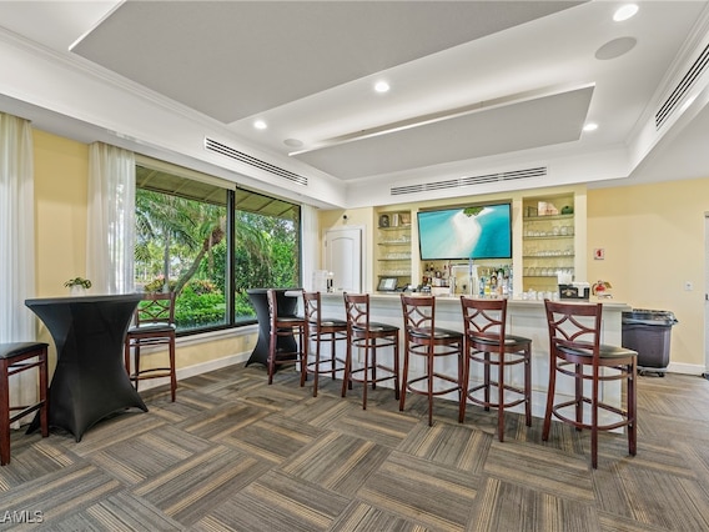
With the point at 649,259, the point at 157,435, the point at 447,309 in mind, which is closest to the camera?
the point at 157,435

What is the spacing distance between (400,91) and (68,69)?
9.01 feet

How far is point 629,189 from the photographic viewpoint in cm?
483

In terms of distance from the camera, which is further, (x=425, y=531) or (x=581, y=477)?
(x=581, y=477)

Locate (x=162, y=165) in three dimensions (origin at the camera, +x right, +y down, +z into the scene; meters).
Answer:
(-2.16, -1.13, 3.86)

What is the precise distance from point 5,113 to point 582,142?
5752 millimetres

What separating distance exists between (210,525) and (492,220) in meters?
4.76

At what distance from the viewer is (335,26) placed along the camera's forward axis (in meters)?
2.21

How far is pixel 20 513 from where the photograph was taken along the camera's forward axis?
70.9 inches

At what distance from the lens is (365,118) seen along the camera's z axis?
12.1 ft

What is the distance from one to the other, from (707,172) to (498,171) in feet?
7.98

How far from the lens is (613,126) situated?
376 centimetres

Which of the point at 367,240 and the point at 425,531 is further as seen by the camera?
the point at 367,240

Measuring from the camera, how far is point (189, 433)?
8.89 feet

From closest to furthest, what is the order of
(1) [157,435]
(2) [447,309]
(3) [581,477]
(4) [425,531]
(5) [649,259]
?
(4) [425,531], (3) [581,477], (1) [157,435], (2) [447,309], (5) [649,259]

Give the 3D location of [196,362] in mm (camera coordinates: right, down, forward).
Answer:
(-1977, 1211, 4280)

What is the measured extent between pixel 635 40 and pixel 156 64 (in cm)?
353

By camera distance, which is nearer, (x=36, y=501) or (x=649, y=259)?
(x=36, y=501)

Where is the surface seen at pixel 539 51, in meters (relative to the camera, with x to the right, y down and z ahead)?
(1.39, -1.60, 2.54)

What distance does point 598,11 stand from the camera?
212cm

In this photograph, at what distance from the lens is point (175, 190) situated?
420cm

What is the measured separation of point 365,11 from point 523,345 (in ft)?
8.47

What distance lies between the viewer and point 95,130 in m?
3.02
